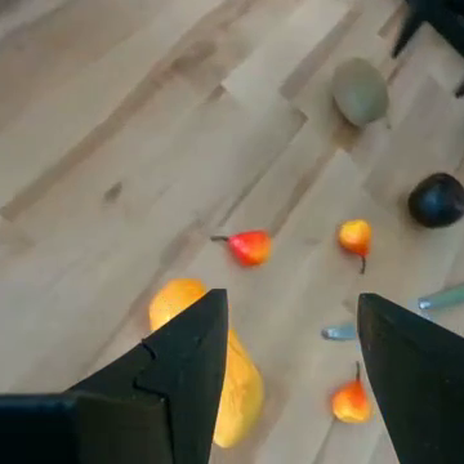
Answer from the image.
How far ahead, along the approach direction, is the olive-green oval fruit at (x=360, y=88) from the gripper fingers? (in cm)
38.7
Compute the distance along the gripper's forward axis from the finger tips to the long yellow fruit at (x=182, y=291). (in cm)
16.2
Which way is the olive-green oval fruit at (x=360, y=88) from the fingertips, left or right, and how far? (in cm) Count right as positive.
10.2
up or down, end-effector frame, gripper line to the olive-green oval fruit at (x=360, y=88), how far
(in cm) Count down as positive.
-5.2
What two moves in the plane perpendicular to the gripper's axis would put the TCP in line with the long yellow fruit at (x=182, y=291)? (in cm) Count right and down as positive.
-6.2, 8.0
